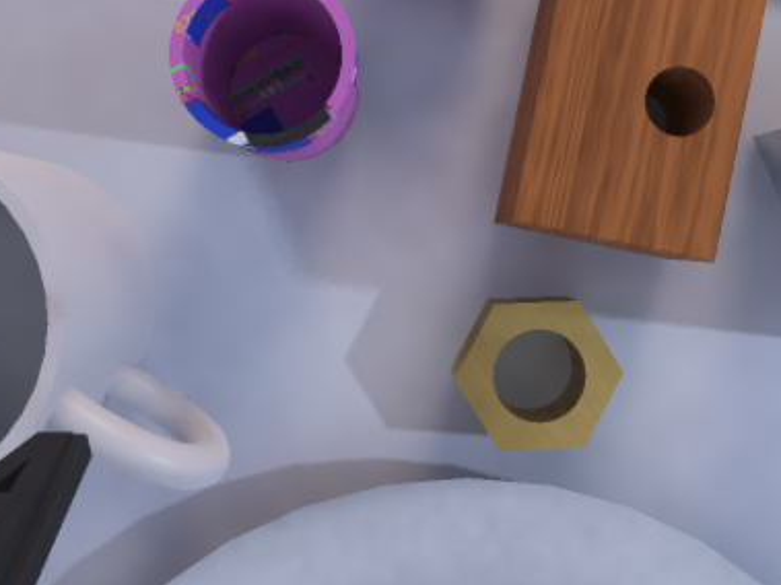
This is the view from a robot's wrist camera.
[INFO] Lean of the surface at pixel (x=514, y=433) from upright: 90 degrees
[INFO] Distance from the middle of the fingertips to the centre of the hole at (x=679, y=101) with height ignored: 0.086 meters
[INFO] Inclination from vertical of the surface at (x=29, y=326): 90 degrees
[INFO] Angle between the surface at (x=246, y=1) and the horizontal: 89 degrees
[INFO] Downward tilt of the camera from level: 87 degrees
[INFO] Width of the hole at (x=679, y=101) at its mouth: 0.017 meters
